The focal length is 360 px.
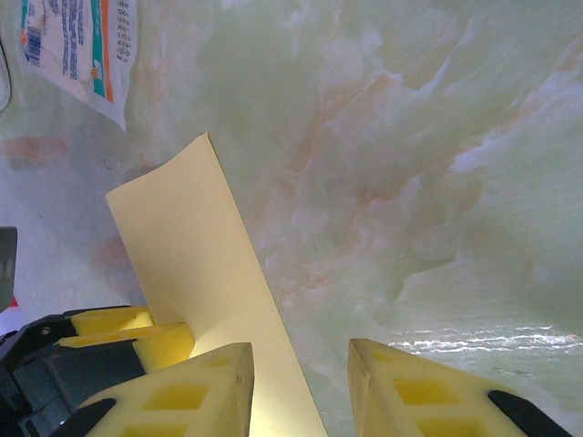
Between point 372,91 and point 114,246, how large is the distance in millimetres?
234

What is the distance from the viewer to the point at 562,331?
9.6 cm

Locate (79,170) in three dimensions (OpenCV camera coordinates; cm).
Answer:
(-16.7, -3.8, 27.3)

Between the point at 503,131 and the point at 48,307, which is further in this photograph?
the point at 48,307

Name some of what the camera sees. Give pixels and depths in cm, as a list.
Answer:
- sheet (209, 273): 19.1 cm

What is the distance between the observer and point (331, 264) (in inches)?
5.54

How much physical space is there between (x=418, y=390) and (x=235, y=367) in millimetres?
38

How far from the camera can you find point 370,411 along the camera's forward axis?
0.228ft

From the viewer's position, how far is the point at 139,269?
0.767ft

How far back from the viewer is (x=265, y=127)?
0.471 ft

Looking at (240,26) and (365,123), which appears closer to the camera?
(365,123)

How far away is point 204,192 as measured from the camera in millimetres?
180

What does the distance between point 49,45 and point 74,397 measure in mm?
205

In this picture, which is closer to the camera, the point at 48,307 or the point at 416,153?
the point at 416,153

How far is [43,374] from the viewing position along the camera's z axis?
0.500ft

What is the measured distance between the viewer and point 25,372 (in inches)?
5.94

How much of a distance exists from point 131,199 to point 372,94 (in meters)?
0.175

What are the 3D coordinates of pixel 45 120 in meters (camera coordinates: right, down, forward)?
(-0.208, -0.082, 0.293)
